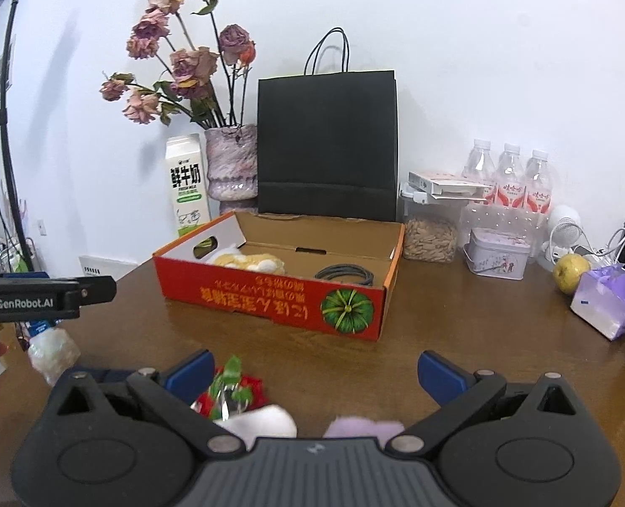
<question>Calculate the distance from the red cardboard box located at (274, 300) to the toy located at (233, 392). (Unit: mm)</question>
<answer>145</answer>
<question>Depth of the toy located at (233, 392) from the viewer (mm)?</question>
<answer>229</answer>
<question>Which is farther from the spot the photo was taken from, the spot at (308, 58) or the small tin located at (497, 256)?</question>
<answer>spot at (308, 58)</answer>
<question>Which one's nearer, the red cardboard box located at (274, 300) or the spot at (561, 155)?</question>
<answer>red cardboard box located at (274, 300)</answer>
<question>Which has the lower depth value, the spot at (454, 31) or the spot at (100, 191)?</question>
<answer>spot at (454, 31)</answer>
